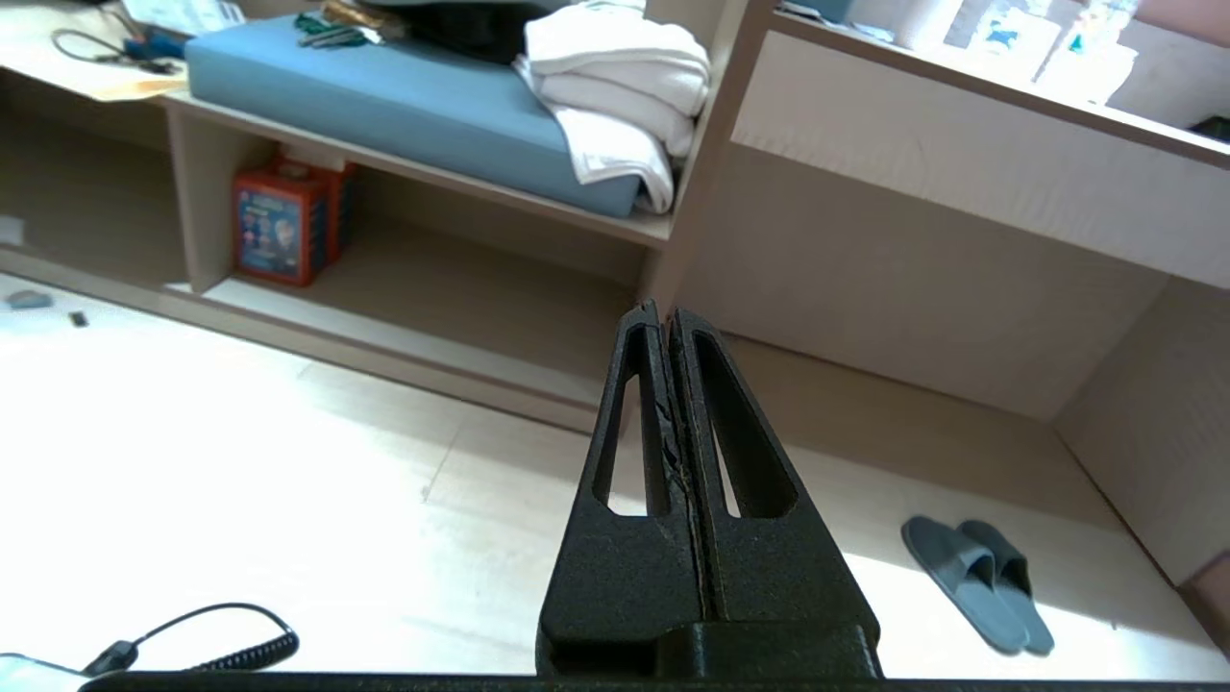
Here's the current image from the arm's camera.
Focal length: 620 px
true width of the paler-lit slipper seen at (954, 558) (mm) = 107
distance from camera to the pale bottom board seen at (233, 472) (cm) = 92.1
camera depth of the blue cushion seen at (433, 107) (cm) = 93.4
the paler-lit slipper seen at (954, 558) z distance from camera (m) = 1.102
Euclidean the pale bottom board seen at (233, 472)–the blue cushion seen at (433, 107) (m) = 0.625
